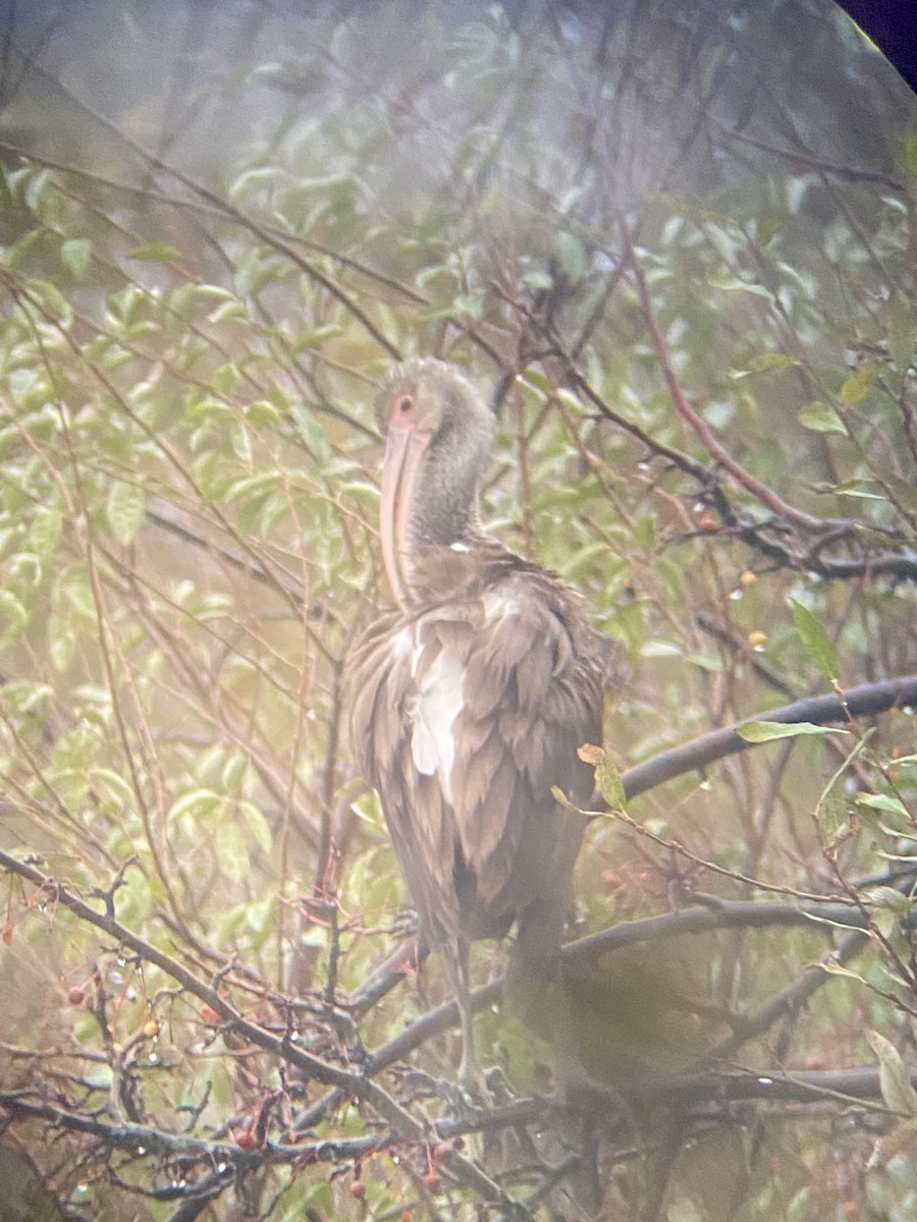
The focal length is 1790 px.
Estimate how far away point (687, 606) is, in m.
1.208
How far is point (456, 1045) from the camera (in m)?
1.131
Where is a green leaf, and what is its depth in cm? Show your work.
Position in the image: (783, 729)
Edges: (736, 731), (848, 729)
Size in pixels = √((848 − 736)² + (731 − 729)²) = 112 px
Physical size ≈ 7.0 cm
Distance from the camera = focal length × physical size / size in pixels = 1790 × 7.0 / 112 = 111.9 cm
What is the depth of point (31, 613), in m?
1.126
